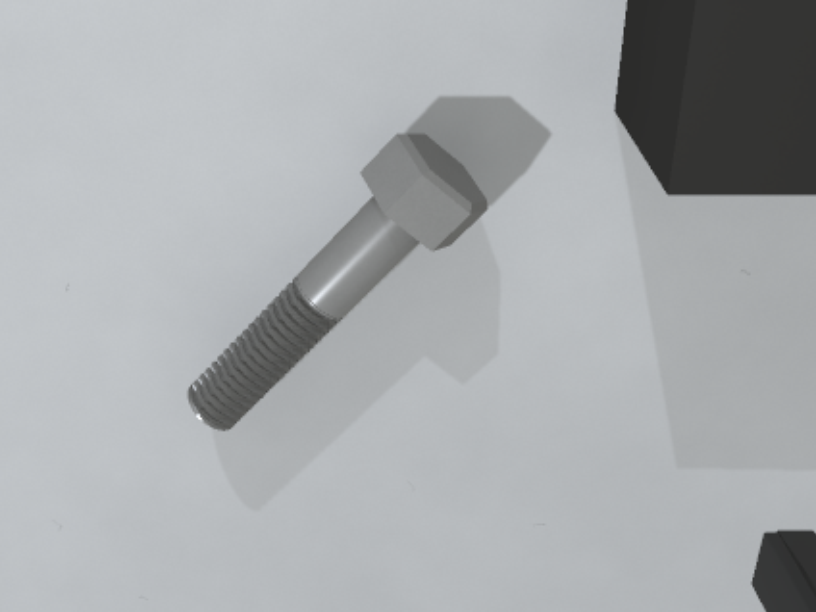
Question for the scene: gripper goes 28 cm ahead in its facing direction — is the bolt at pixel <343, 272> still beyond it?
Answer: no
I need to center on the point at <786, 306>. Shift left or right? Tell me briefly.
Answer: Going by the photo, right.
How far do I shift left or right to line up with the bolt at pixel <343, 272> in cm? Answer in a sentence.
Answer: My estimate is 0.8 cm right.
how far forward must the claw go to be level with the point at <786, 306>
In cm, please. Tell me briefly.
Answer: 13.6 cm in the pointing direction.
